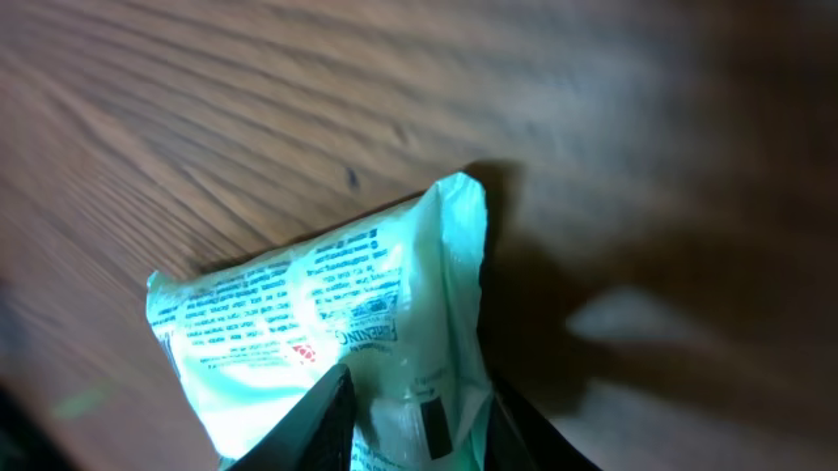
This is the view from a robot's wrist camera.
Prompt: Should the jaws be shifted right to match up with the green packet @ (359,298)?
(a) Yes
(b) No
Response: (b) No

